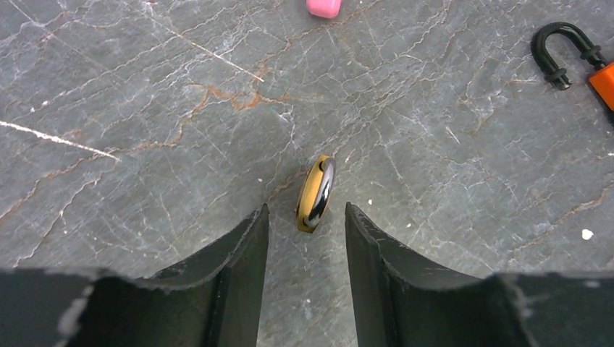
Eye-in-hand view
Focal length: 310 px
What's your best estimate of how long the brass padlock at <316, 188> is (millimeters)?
about 37 mm

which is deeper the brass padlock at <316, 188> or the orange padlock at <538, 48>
the orange padlock

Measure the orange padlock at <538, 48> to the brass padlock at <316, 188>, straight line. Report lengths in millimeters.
about 174 mm

